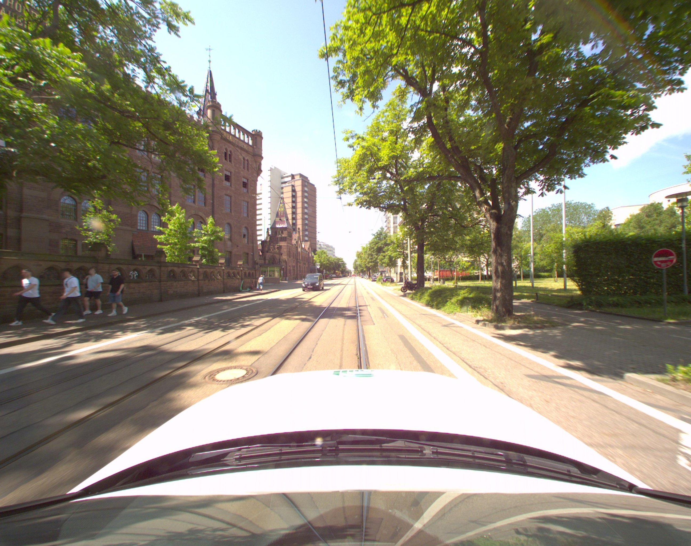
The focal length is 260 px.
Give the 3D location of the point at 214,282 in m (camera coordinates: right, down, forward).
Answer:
(-10.58, 0.89, 20.11)

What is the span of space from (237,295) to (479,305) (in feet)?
57.1

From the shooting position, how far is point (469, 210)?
44.1 feet

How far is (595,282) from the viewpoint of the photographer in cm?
1077

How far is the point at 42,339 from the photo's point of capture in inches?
270

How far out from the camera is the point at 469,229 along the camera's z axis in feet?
65.6

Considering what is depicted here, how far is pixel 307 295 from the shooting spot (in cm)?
2056

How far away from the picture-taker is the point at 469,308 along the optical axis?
32.8 ft

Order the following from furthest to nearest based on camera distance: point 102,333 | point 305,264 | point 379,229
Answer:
point 305,264 > point 379,229 > point 102,333

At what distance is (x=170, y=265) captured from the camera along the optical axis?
15430 mm

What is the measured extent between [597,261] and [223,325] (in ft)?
48.1

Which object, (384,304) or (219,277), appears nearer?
(384,304)

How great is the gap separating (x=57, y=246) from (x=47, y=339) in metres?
20.8

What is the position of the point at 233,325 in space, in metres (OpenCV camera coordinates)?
(-3.62, 1.66, 8.03)

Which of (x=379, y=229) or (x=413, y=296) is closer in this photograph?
(x=413, y=296)

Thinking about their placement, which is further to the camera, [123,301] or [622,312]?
[123,301]

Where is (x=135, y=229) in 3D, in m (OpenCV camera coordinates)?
(-21.18, -4.09, 25.54)

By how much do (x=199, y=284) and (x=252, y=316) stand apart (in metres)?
10.5

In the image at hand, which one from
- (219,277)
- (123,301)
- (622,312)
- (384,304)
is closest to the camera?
(622,312)

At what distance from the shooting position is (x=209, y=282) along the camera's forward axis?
764 inches

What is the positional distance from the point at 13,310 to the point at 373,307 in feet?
40.8

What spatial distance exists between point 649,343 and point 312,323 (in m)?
8.19

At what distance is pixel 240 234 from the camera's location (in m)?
36.7
